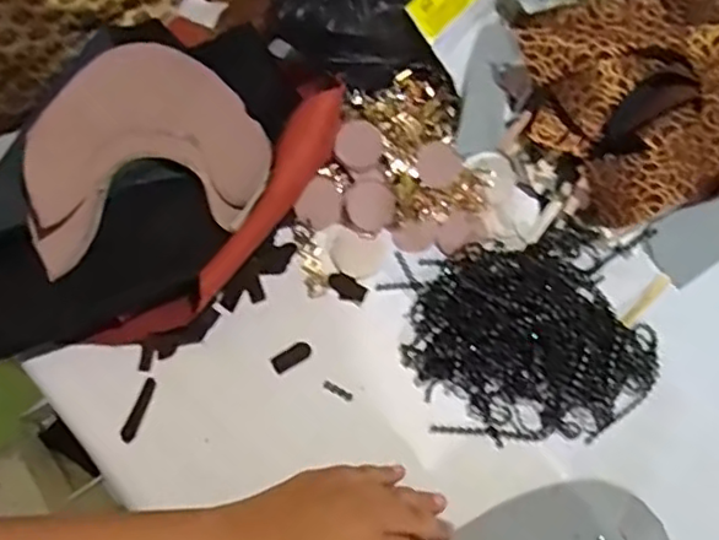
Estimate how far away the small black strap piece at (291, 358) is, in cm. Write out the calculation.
Endpoints: (273, 368), (310, 346)
True size ≈ 2.9 cm
Size in pixels = √((310 - 273)² + (368 - 346)²) = 43 px
Focal length ≈ 720 px
Depth = focal length × true size / size in pixels = 720 × 2.9 / 43 = 48.6 cm
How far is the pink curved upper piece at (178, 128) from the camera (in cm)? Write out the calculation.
Endpoints: (26, 217), (271, 150)
True size ≈ 18.5 cm
Size in pixels = √((271 - 26)² + (217 - 150)²) = 254 px
Depth = focal length × true size / size in pixels = 720 × 18.5 / 254 = 52.4 cm
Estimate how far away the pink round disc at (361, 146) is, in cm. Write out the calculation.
Endpoints: (358, 119), (358, 172)
True size ≈ 3.8 cm
Size in pixels = 172 - 119 = 53 px
Depth = focal length × true size / size in pixels = 720 × 3.8 / 53 = 51.6 cm
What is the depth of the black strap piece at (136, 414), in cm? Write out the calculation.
Endpoints: (154, 379), (123, 441)
True size ≈ 4.5 cm
Size in pixels = √((154 - 123)² + (441 - 379)²) = 69 px
Depth = focal length × true size / size in pixels = 720 × 4.5 / 69 = 47.0 cm
